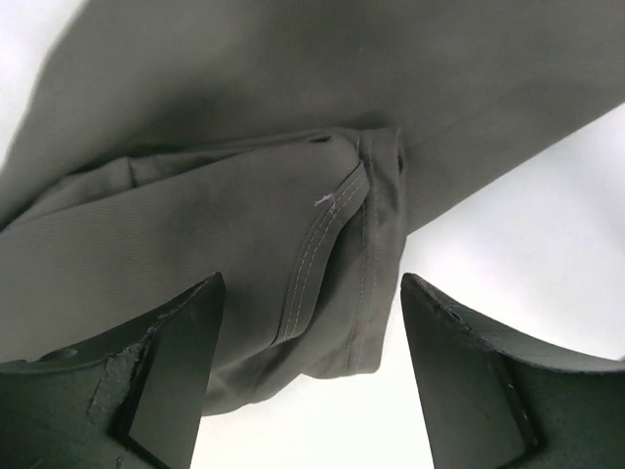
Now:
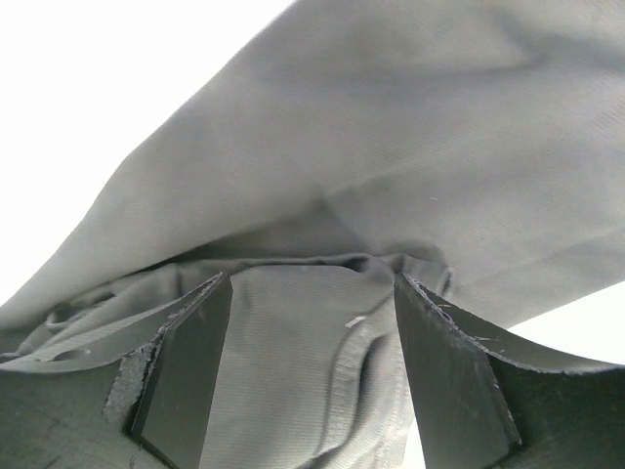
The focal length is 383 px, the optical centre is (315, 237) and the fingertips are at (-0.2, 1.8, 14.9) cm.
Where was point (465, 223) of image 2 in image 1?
[403, 72]
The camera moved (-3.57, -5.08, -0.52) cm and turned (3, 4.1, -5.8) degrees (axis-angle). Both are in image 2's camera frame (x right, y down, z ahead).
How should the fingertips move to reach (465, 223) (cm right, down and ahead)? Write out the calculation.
Match in image 1: (403, 72)
Lens distortion: small
Corrected for the turn = (403, 72) rotated by (-3, -4.1, 5.8) degrees = (388, 105)
Disparity in y = 105 - 223 = -118 px
Pixels from centre = 105 - 237 = -132 px
Depth = (focal length · move down - pixels from centre · move ahead) / disparity = (383 · (-5.08) - (-132) · (-0.52)) / (-118) = (-1945.64 - 68.64) / (-118) = -2014.28 / (-118) = 17.1 cm
Right of the camera = (x - centre x) · depth / focal length = (465 - 315) · 17.1 / 383 = 6.7 cm
Down from the camera = (y - centre y) · depth / focal length = (223 - 237) · 17.1 / 383 = -0.6 cm
Offset = (right, down, depth) - fingertips = (6.7, -0.6, 17.1) - (-0.2, 1.8, 14.9) = (6.9, -2.4, 2.2) cm
Would closing now pinch that exact spot? no
